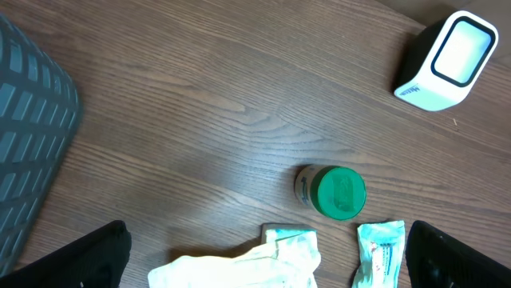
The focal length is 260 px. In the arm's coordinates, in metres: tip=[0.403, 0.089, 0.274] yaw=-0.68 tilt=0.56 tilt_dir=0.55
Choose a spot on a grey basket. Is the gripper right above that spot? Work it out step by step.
Grey basket: at (41, 110)
Spot straight below the gripper: (215, 182)
Offset right in the image ≈ -0.161 m
Offset up in the image ≈ 0.072 m
Image right, in the arm's axes = (cos(yaw), sin(yaw)) = (cos(-0.68), sin(-0.68)) = (0.778, -0.629)
Image up, in the arm's axes = (-sin(yaw), cos(yaw)) = (0.629, 0.778)
Move = offset right * image right + offset up * image up = -0.161 * (0.778, -0.629) + 0.072 * (0.629, 0.778) = (-0.080, 0.157) m
New position = tip + move = (0.403, 0.089) + (-0.080, 0.157) = (0.323, 0.246) m
Distance to move = sqrt((-0.080)^2 + 0.157^2) = 0.176 m
Lined up (within 0.02 m)? 0.176 >= 0.02, so no
